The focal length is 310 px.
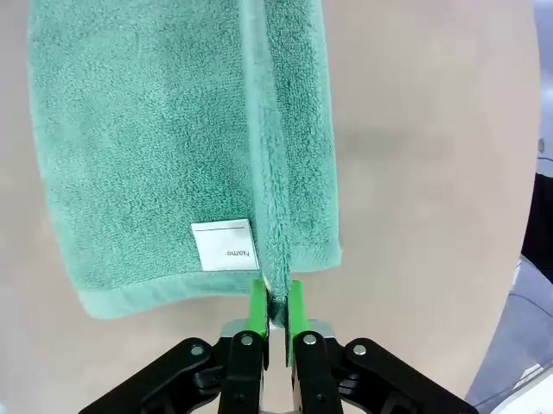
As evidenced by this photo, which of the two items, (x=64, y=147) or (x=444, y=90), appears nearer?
(x=64, y=147)

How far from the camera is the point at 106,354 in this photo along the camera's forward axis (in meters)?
0.202

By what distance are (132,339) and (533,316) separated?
2486 mm

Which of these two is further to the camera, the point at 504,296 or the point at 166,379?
the point at 504,296

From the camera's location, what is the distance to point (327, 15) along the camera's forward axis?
0.493ft

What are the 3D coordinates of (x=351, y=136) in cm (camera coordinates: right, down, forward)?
(4.2, -4.5, 17.6)

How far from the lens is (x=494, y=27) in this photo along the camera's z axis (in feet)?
0.531

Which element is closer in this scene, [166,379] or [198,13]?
[166,379]

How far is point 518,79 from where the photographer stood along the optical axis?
0.178 meters

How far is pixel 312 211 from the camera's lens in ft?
0.594

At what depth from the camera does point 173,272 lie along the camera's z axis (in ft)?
0.542

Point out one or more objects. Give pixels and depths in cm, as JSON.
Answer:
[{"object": "towel", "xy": [147, 147], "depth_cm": 14.9}, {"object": "small white label", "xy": [225, 244], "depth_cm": 16.3}]

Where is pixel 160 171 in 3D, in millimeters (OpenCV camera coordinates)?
(-61, -22, 152)

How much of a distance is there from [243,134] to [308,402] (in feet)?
0.401

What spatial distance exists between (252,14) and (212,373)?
164 mm

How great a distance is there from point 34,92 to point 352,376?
0.208 m

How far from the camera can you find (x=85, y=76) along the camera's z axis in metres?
0.128

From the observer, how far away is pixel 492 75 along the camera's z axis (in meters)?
0.174
